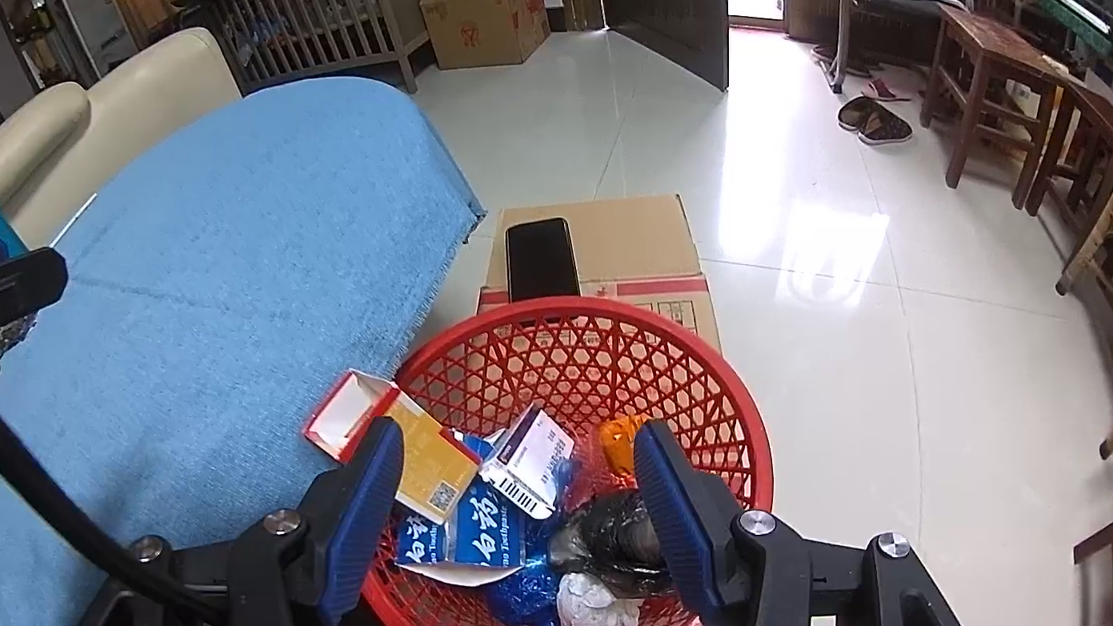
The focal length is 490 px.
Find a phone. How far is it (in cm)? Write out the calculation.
Location: (542, 260)
Endpoints: (506, 262), (574, 255)
Size in pixels = sqrt((574 - 506)**2 + (262 - 255)**2) = 68 px
True size ~ 7.3 cm
Distance from the camera = focal length * true size / size in pixels = 490 * 7.3 / 68 = 52.6 cm
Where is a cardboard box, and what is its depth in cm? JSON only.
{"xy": [634, 244], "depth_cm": 52.6}
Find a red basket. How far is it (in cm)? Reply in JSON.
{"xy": [666, 348], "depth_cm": 29.8}
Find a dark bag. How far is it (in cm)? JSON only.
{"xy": [610, 532], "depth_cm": 24.2}
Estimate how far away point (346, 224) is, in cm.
35.5
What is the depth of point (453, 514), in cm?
25.8
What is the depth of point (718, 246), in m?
1.084
